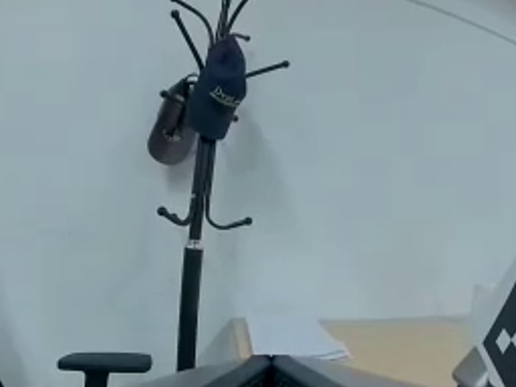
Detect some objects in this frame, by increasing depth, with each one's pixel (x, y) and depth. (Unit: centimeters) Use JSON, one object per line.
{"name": "dark blue cap", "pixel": [220, 87], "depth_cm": 68.0}
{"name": "white paper", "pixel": [293, 335], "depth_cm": 72.2}

